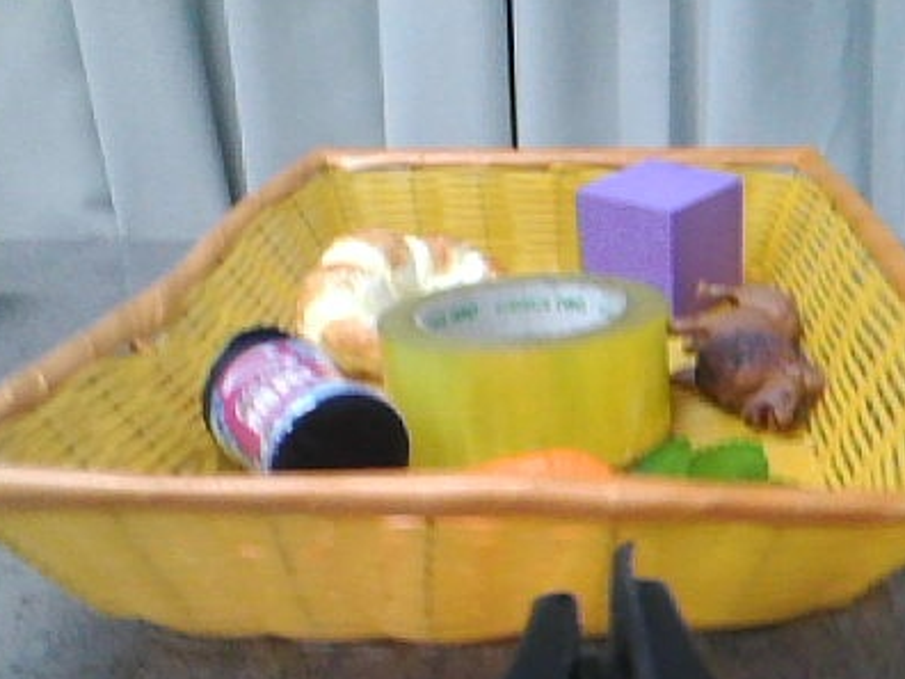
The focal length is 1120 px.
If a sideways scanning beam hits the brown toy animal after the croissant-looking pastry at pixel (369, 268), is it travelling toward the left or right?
right
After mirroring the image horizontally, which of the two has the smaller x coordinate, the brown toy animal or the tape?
the brown toy animal
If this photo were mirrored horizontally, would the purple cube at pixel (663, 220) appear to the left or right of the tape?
left
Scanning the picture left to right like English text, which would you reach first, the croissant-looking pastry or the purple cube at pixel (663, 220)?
the croissant-looking pastry
